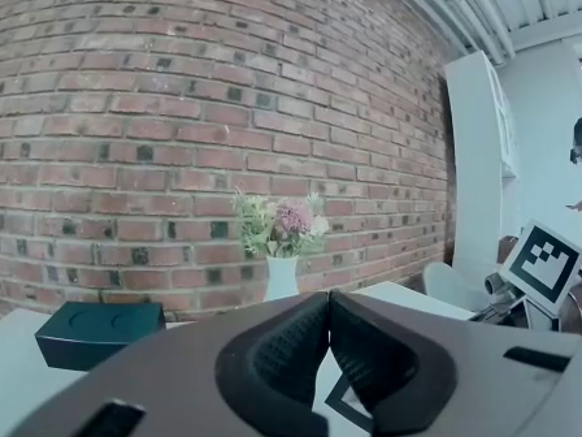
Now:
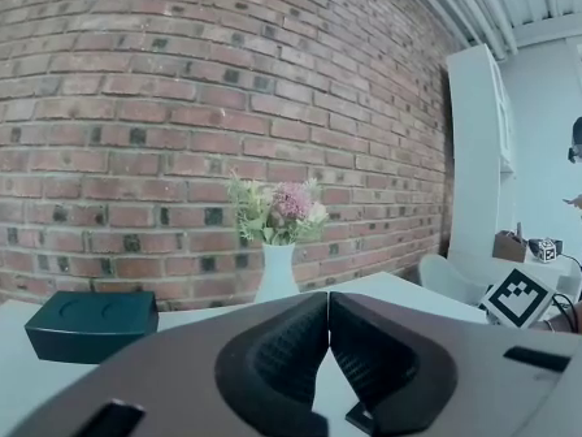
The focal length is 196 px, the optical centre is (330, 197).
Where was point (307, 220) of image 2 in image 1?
[309, 234]
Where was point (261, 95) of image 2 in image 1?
[264, 112]
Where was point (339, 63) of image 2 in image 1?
[338, 77]
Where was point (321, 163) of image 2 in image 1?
[323, 175]
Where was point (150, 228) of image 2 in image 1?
[157, 241]
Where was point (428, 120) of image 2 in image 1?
[428, 129]
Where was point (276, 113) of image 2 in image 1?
[278, 129]
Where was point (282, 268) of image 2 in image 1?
[286, 279]
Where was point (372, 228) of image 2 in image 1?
[375, 238]
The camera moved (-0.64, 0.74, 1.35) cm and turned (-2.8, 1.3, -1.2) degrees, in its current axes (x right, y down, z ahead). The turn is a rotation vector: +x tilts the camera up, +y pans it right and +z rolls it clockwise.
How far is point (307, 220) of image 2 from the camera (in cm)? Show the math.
Same point in image 1: (309, 234)
Lens distortion: small
With the camera's turn undone = (309, 234) rotated by (2.8, -1.3, 1.2) degrees = (304, 224)
Disparity in y = 224 - 220 = 4 px, too small to triangulate
Depth by eye ≈ 32.8 cm
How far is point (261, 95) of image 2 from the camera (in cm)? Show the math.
Same point in image 1: (264, 112)
Lens distortion: too large to triangulate
Depth by eye ≈ 48.9 cm
